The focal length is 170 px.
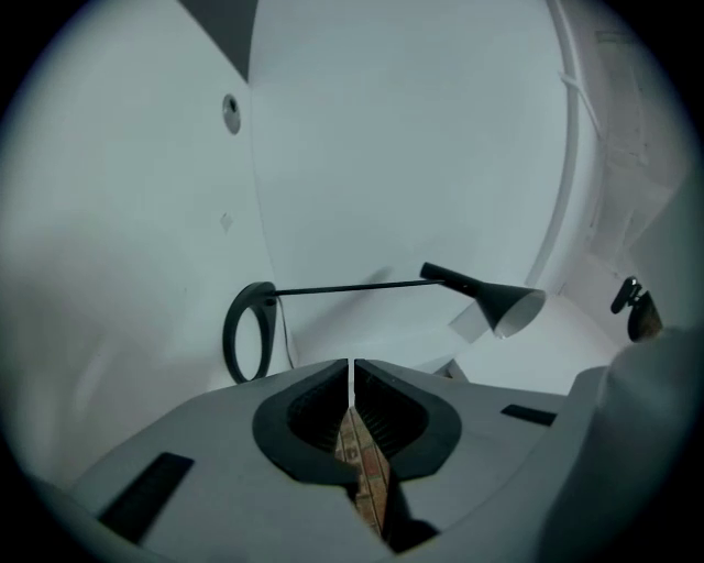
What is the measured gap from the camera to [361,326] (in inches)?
22.08

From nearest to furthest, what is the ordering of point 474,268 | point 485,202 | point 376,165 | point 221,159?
1. point 221,159
2. point 376,165
3. point 485,202
4. point 474,268

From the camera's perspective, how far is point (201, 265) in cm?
15.4

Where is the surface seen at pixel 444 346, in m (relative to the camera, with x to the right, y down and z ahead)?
(0.395, 0.285, 0.612)

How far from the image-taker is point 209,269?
16.9cm

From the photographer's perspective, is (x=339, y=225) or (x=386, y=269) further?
(x=386, y=269)

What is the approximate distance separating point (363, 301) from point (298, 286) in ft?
0.658

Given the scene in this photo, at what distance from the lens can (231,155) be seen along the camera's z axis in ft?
0.600

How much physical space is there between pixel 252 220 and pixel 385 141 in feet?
1.065

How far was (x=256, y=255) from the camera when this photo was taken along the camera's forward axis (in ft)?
1.045

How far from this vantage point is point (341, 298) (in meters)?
0.485

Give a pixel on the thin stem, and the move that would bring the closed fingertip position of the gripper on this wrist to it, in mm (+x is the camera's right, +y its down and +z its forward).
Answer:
[352,287], offset (-4, -37, 212)

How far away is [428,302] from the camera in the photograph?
575mm

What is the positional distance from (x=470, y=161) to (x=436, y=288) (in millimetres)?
412

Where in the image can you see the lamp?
(509, 306)

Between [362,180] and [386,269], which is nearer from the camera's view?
[362,180]

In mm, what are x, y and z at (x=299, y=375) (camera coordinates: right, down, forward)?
(-28, 53, 81)

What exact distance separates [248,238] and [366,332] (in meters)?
0.480

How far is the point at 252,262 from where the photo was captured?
299 mm
